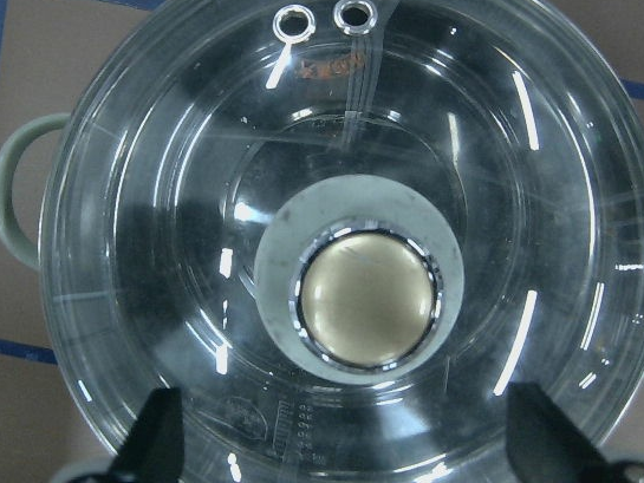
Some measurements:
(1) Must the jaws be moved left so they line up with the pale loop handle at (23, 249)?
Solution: Yes
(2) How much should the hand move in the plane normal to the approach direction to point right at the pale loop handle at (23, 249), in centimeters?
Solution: 13.0 centimeters left; 3.0 centimeters up
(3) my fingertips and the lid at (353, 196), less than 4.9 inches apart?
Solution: Yes
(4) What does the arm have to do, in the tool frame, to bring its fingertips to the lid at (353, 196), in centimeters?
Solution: 0.5 centimeters right; 5.7 centimeters up; 2.2 centimeters forward
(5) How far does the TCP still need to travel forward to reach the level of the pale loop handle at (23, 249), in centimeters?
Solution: 7.3 centimeters
